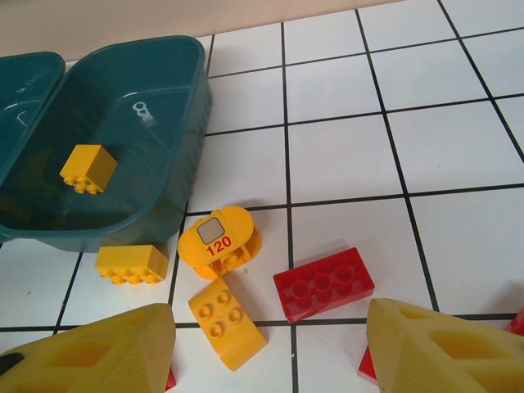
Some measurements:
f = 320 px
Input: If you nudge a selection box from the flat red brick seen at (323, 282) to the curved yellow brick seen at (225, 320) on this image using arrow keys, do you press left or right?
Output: left
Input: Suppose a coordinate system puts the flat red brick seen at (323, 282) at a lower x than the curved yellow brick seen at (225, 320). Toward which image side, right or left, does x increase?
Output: left
